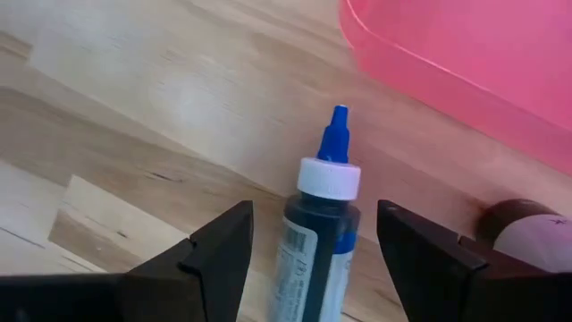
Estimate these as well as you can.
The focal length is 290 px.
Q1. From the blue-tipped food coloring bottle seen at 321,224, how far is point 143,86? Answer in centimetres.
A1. 11.8 cm

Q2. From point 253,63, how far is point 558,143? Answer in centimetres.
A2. 15.3 cm

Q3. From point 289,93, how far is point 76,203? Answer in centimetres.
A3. 13.7 cm

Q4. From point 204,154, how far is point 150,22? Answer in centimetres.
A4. 7.4 cm

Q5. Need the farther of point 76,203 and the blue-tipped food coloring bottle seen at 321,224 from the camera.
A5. point 76,203

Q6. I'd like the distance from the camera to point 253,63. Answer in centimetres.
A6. 14.8 cm

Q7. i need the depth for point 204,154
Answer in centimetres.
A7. 15.5 cm

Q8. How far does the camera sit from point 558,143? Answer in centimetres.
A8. 13.8 cm

